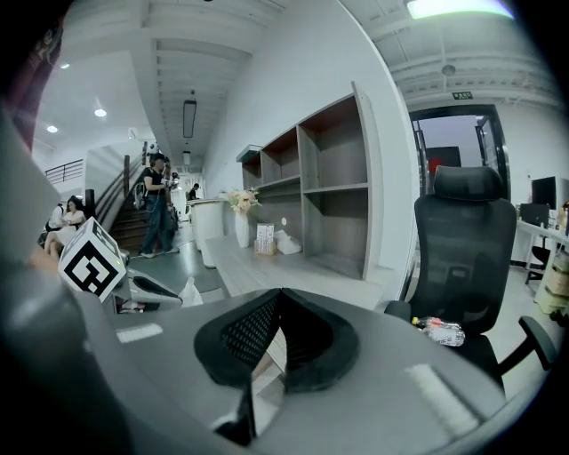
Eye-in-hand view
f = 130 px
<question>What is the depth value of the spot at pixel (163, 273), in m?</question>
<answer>1.163 meters</answer>
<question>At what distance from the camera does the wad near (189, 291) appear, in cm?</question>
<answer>19.3 centimeters</answer>
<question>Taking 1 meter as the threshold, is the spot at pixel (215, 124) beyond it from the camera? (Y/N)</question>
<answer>Y</answer>
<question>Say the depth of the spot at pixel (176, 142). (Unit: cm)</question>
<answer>268.5 centimeters</answer>
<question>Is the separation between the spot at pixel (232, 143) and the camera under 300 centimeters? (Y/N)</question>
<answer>Y</answer>
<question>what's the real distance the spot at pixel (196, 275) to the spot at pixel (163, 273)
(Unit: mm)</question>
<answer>481 millimeters</answer>
